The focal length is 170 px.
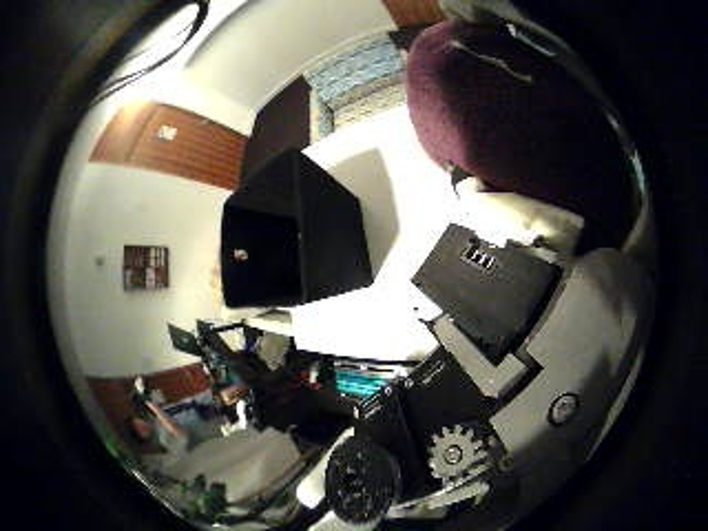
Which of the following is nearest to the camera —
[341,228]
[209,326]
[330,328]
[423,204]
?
[341,228]

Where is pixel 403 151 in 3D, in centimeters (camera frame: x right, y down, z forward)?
(15.9, -32.8, 43.0)

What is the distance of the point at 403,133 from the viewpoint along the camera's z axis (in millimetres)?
428

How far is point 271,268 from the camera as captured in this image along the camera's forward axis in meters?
0.466

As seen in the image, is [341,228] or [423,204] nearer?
[341,228]

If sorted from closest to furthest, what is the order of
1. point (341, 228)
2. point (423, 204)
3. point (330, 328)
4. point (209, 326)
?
point (341, 228) → point (423, 204) → point (330, 328) → point (209, 326)

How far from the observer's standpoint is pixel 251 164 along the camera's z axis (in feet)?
7.511

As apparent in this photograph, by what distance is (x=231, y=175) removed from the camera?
225.5 cm

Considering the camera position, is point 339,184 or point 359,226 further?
point 359,226

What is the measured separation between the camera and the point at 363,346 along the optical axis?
46.8 centimetres

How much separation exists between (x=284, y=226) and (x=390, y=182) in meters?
0.364

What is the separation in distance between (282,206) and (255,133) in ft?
11.140

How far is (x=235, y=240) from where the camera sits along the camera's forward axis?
39.0 cm

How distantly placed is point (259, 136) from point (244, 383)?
3488mm

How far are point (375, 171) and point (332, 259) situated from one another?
34.3 centimetres

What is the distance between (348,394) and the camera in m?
0.539

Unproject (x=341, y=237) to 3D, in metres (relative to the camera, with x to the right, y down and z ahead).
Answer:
(-0.018, -0.048, 0.341)

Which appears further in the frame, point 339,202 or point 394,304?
point 394,304

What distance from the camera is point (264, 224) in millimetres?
467

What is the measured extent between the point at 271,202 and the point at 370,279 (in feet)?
1.154

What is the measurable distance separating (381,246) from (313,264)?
262mm

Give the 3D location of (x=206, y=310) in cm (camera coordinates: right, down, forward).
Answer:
(-203.8, 70.8, 183.5)

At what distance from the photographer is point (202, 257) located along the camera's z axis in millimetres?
1864
